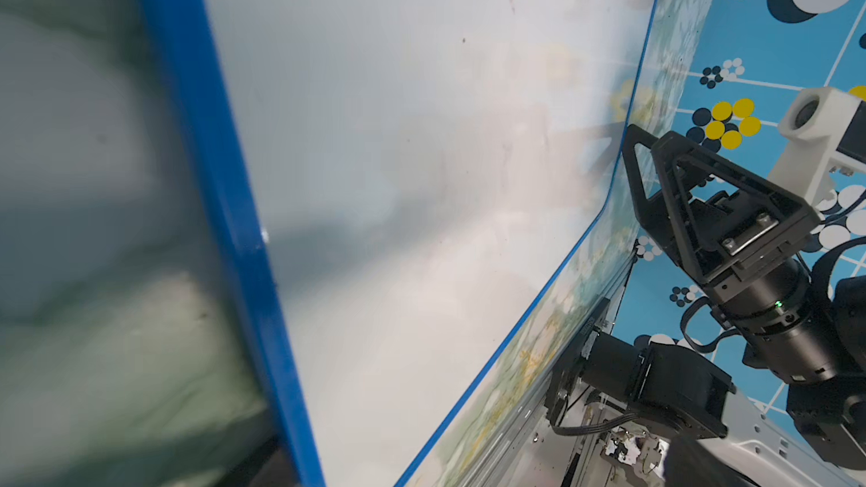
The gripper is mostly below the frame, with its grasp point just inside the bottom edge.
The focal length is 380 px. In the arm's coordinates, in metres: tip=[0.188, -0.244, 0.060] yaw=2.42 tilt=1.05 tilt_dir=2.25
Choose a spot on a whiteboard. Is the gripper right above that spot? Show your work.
Whiteboard: pixel (403, 63)
Spot straight below the gripper: (345, 378)
Error right in the picture ≈ 0.033 m
Error up in the picture ≈ 0.076 m
Picture right, in the arm's axes = (cos(yaw), sin(yaw)) = (cos(2.42), sin(2.42)) = (-0.751, 0.661)
Picture up, in the arm's axes = (-sin(yaw), cos(yaw)) = (-0.661, -0.751)
Move = error right × picture right + error up × picture up = 0.033 × (-0.751, 0.661) + 0.076 × (-0.661, -0.751) = (-0.075, -0.035) m
Goal = tip + move = (0.188, -0.244) + (-0.075, -0.035) = (0.113, -0.279) m
Distance to move = √((-0.075)² + (-0.035)²) = 0.083 m
Lined up (within 0.02 m)? 0.083 ≥ 0.02, so no
